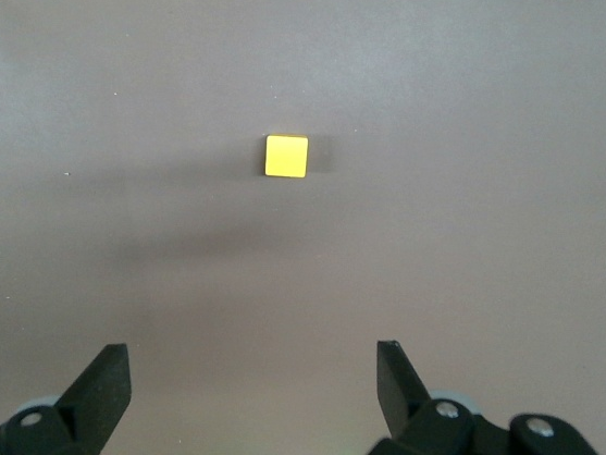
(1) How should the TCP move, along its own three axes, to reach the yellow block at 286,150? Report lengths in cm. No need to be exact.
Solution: Using the gripper's own axes, the move from the fingertips to the yellow block at 286,150 is 2 cm right, 7 cm up and 37 cm forward.
